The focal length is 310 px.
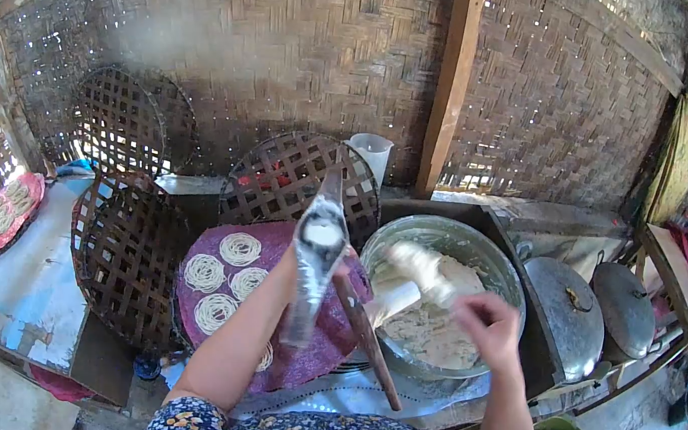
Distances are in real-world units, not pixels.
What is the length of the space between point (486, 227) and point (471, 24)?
21.03 inches

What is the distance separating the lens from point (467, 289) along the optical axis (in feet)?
2.329

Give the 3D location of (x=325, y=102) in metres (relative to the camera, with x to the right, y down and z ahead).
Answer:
(-0.042, -0.292, 0.763)

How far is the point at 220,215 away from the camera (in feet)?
2.395

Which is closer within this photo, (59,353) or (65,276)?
(59,353)

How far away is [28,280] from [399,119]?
3.271ft

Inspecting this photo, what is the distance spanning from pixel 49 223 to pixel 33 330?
0.309 m

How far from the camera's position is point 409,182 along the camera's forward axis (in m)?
0.990

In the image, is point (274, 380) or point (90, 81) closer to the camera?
point (274, 380)

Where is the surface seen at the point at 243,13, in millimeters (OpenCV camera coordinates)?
(-214, -467, 571)

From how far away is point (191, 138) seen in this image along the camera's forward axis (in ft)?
2.651

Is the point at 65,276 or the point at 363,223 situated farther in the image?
the point at 363,223

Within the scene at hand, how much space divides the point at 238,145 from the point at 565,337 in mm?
1080

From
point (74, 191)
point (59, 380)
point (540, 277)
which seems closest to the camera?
point (59, 380)

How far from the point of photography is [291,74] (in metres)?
0.699

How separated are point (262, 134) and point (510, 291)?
777 mm

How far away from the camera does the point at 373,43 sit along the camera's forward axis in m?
0.651

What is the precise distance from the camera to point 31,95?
58.5cm

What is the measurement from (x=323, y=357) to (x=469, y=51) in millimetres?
685

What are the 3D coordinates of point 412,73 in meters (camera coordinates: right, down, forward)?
(0.184, -0.357, 0.721)

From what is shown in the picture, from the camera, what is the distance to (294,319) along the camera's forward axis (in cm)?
26.9

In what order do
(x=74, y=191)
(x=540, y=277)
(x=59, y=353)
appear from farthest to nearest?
(x=540, y=277) → (x=74, y=191) → (x=59, y=353)

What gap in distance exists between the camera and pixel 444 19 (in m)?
0.616
